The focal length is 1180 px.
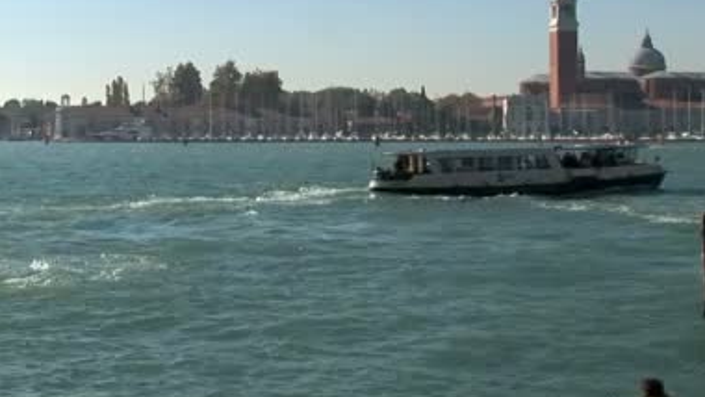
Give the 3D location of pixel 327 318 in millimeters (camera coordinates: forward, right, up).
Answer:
(24268, -509, -2443)

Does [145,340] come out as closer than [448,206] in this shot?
Yes

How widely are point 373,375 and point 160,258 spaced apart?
1720 centimetres

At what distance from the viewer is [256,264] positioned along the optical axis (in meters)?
33.9

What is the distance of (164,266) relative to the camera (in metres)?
33.1

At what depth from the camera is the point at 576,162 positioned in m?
63.3

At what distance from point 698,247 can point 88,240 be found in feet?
65.6

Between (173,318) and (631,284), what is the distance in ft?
36.1

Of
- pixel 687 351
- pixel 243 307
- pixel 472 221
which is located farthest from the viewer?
pixel 472 221

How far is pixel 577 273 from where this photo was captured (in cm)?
3055

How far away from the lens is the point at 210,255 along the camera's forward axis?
36.1 m

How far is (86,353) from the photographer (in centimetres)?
2093

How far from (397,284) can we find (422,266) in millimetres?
3722

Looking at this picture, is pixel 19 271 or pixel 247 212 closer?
pixel 19 271

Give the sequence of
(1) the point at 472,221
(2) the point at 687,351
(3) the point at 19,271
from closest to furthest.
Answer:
(2) the point at 687,351, (3) the point at 19,271, (1) the point at 472,221

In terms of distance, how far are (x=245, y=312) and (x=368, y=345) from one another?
481cm

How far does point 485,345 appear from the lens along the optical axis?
68.7 feet

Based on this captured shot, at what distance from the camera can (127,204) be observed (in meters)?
56.6

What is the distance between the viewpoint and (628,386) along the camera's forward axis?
1778 centimetres

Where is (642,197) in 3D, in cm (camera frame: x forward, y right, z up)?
(6037, 1493, 4)

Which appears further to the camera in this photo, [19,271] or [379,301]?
[19,271]

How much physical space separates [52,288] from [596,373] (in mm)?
14662

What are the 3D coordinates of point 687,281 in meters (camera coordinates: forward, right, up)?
(28.67, 8.18, -2.02)
